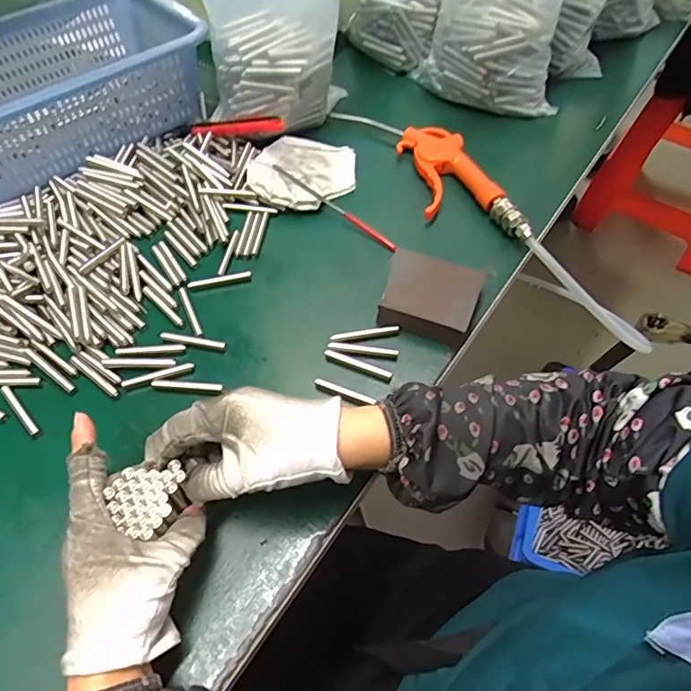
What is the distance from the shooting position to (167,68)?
0.530 meters

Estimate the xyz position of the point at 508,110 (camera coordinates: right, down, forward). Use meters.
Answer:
(0.193, -0.279, 0.613)

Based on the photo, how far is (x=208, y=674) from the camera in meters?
0.296

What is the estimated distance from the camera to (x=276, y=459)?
29.0cm

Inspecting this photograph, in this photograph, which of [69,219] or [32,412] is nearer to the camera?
[32,412]

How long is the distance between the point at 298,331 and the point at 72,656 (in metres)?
0.275

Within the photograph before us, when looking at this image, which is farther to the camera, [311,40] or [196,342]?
[311,40]

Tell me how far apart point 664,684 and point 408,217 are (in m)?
0.436

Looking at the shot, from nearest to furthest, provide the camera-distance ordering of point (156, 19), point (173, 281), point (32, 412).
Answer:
point (32, 412) → point (173, 281) → point (156, 19)

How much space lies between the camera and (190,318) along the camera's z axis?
442 millimetres

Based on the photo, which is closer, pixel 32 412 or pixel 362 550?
pixel 32 412

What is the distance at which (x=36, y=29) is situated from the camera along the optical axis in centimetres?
61.6

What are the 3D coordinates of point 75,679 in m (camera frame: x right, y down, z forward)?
(-0.141, 0.174, 0.252)

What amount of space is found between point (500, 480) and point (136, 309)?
335 mm

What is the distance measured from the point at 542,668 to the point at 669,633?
0.272 feet

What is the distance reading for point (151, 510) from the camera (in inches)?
11.68

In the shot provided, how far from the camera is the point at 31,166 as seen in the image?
0.566 m

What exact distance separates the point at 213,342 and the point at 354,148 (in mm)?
293

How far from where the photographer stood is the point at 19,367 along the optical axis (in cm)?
41.2

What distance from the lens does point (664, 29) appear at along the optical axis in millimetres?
756

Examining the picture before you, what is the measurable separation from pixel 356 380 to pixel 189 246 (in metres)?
0.221

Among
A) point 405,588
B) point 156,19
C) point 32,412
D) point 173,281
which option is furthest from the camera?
point 156,19

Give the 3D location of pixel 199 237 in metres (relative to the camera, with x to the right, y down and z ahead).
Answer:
(-0.146, -0.107, 0.499)
